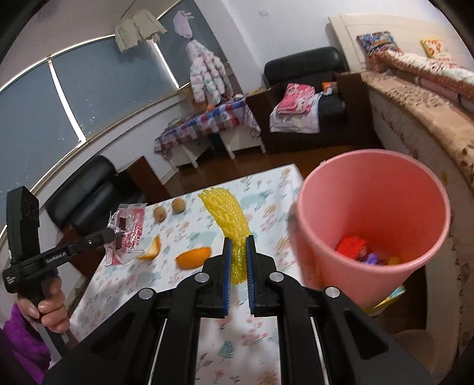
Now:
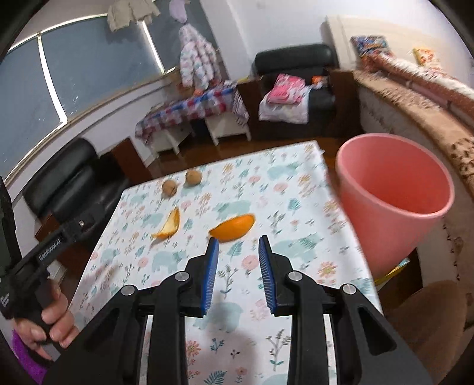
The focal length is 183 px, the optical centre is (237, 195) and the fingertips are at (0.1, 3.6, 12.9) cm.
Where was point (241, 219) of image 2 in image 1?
[200, 251]
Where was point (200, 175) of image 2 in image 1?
[184, 203]
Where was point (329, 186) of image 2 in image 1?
[289, 219]
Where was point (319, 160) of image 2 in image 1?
[292, 187]
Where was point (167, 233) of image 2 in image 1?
[150, 256]
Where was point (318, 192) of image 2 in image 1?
[277, 226]
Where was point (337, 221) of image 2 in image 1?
[282, 262]
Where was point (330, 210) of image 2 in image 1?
[281, 248]
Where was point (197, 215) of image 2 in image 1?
[175, 241]
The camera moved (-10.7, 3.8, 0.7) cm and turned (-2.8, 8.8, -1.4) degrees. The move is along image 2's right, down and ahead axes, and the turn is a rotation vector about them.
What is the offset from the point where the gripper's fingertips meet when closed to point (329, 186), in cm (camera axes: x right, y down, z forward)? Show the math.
In image 1: (289, 219)
Lens distortion: too large to triangulate
Depth by eye: about 25.8 cm
Right of the camera: about 14.2 cm
Down from the camera: about -1.4 cm
From the fingertips = (right, down, depth) - fingertips = (14.2, -1.4, 25.8) - (0.1, 3.6, 12.9) = (14.1, -5.0, 12.9) cm
Between the fingers? no
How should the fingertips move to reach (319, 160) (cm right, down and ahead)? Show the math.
In image 1: (292, 187)
Lens distortion: too large to triangulate
Depth by eye: about 31.5 cm
Right of the camera: about 15.2 cm
Down from the camera: about -6.6 cm
From the fingertips = (right, down, depth) - fingertips = (15.2, -6.6, 31.5) - (0.1, 3.6, 12.9) = (15.1, -10.2, 18.6) cm
Between the fingers? no
